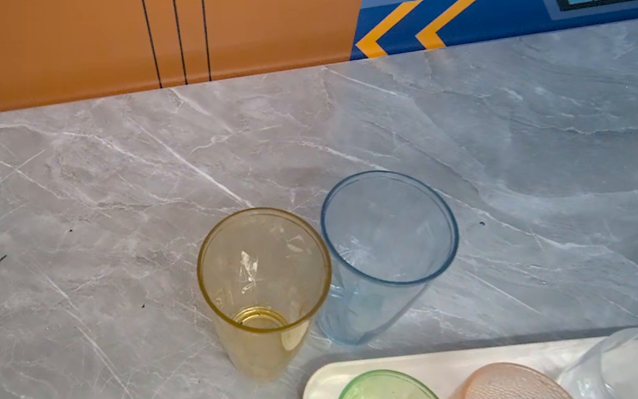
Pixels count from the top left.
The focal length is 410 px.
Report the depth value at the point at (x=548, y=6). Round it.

69cm

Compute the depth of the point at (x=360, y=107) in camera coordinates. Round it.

56cm

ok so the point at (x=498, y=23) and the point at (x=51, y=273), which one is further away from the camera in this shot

The point at (x=498, y=23)

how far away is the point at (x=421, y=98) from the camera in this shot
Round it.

58cm

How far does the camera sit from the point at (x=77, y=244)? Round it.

40cm

